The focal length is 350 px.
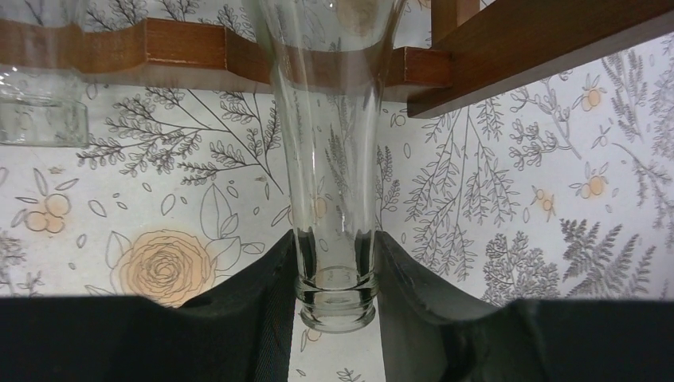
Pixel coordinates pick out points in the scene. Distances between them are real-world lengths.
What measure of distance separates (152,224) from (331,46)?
10.9 cm

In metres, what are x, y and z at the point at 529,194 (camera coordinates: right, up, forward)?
(0.119, -0.002, 0.210)

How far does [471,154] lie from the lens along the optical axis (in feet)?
0.651

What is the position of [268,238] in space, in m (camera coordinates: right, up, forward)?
(-0.033, -0.023, 0.167)

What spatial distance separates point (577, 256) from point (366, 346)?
6.00 inches

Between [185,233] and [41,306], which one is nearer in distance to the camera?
[41,306]

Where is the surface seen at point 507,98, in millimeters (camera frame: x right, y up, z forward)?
(102, 55, 205)

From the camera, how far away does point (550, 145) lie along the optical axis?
214mm

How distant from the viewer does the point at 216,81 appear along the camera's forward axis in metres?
0.141

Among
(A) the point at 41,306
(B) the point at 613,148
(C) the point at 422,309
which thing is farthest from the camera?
(B) the point at 613,148

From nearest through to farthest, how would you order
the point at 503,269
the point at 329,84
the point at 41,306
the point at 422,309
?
the point at 41,306, the point at 422,309, the point at 329,84, the point at 503,269

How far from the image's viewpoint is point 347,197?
0.128 m

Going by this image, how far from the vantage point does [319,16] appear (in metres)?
0.122

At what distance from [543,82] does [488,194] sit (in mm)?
81

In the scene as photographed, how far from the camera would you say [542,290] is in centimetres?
21.4

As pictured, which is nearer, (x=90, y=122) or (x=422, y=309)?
(x=422, y=309)

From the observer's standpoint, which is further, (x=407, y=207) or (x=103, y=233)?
(x=407, y=207)

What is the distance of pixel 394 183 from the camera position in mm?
185

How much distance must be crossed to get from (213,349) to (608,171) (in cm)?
27.1

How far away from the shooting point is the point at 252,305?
7.1cm

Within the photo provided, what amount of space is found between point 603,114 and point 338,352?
228 millimetres

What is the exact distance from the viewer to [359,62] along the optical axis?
12.9 centimetres
